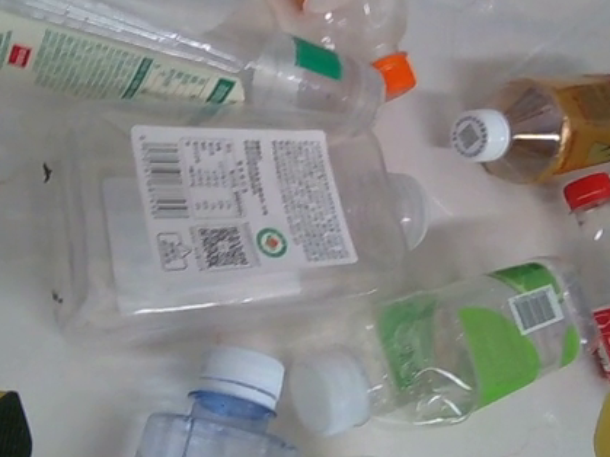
(1) For this photo, is the spot at 521,380 or the spot at 248,205 closer to the camera?
A) the spot at 521,380
B) the spot at 248,205
Solution: B) the spot at 248,205
(2) The spot at 475,313 and the spot at 189,217: which of them is farther from the lens?
A) the spot at 189,217
B) the spot at 475,313
Solution: B) the spot at 475,313
(3) camera to the spot at 603,51 distance pls
A) 78.9 centimeters
B) 52.0 centimeters
Solution: B) 52.0 centimeters
(4) Does the gap between the lens and the spot at 185,291 exceed 34 centimeters?
A) No
B) Yes
Solution: A) No
(5) What is the true 3D distance from the spot at 456,361 to the spot at 248,205?
A) 4.9 centimeters
B) 10.7 centimeters
Solution: B) 10.7 centimeters
(6) How far off is the spot at 456,361 from whoever took this picture?
A) 23.8 centimeters
B) 34.2 centimeters
C) 16.6 centimeters
Solution: A) 23.8 centimeters
